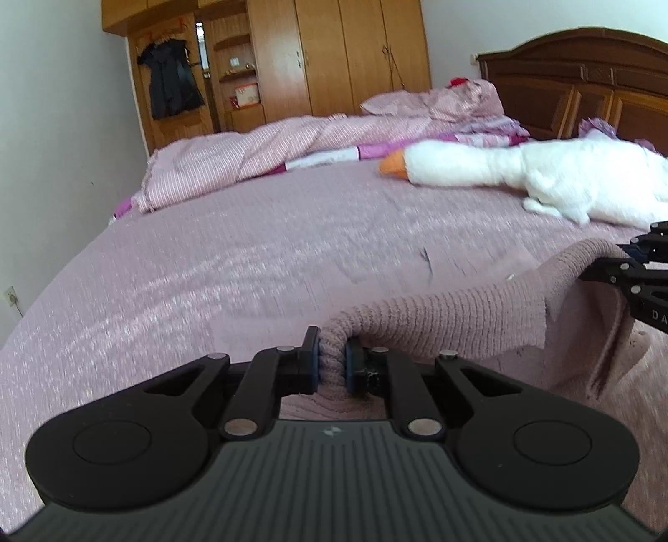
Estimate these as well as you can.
the spot at <267, 32> vs the spot at <547, 179> farther:
the spot at <267, 32>
sensor-to-spot at <281, 63> distance:
244 cm
the spot at <280, 63> vs the spot at <259, 164> depth delta:
131 cm
straight-line distance the spot at <280, 63> to the spot at <404, 137>:
194 cm
distance from camera to the spot at <404, 137>:
124 cm
true distance the spot at <267, 32> to the spot at <259, 164>:
208 cm
